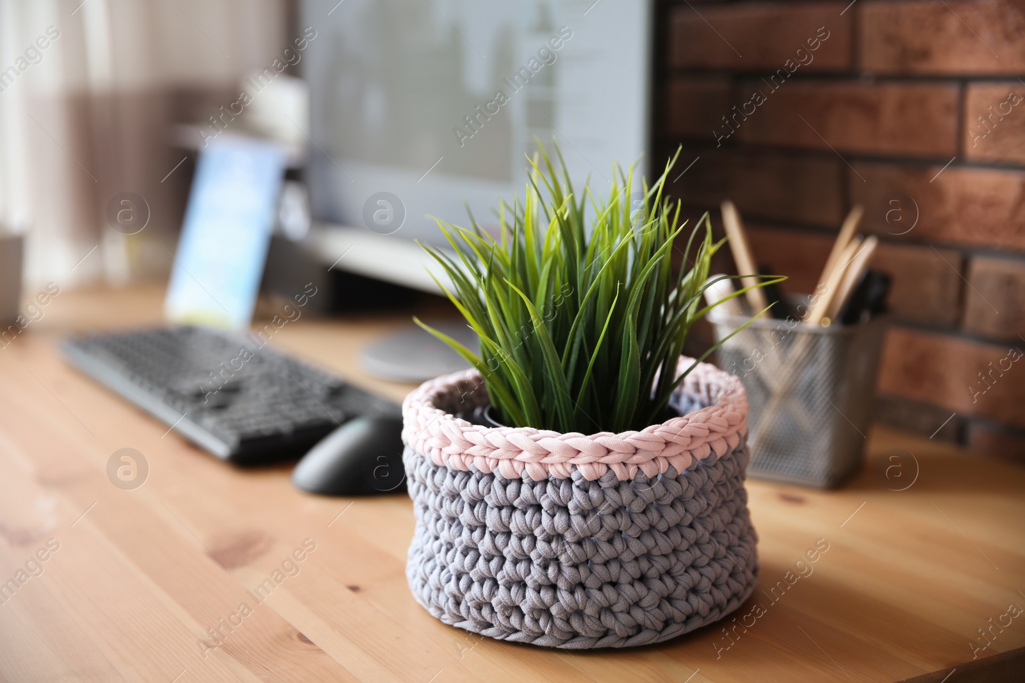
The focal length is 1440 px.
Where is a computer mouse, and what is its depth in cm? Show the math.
Position in the image: (355, 460)
Edge pixels: (292, 481), (402, 443)
Apparent size = sqrt((402 - 292)^2 + (481 - 443)^2) = 116 px
Actual size ≈ 6.3 cm
Depth = focal length * actual size / apparent size = 1440 * 6.3 / 116 = 78.2 cm
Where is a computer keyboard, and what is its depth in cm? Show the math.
Position in the image: (225, 390)
Edge pixels: (61, 347), (400, 415)
Apparent size = sqrt((400 - 61)^2 + (415 - 347)^2) = 346 px
Actual size ≈ 21.6 cm
Depth = focal length * actual size / apparent size = 1440 * 21.6 / 346 = 89.9 cm
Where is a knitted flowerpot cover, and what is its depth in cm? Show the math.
Position in the image: (582, 518)
Edge pixels: (418, 518), (751, 524)
Apparent size = sqrt((751 - 418)^2 + (524 - 518)^2) = 333 px
Actual size ≈ 14.4 cm
Depth = focal length * actual size / apparent size = 1440 * 14.4 / 333 = 62.3 cm
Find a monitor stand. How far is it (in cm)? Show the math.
Position in the image: (418, 353)
Edge pixels: (363, 363), (476, 342)
Apparent size = sqrt((476 - 363)^2 + (363 - 342)^2) = 115 px
Actual size ≈ 8.1 cm
Depth = focal length * actual size / apparent size = 1440 * 8.1 / 115 = 101.4 cm
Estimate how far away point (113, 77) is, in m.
1.322
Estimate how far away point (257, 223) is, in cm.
115.1
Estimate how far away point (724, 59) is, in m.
0.959
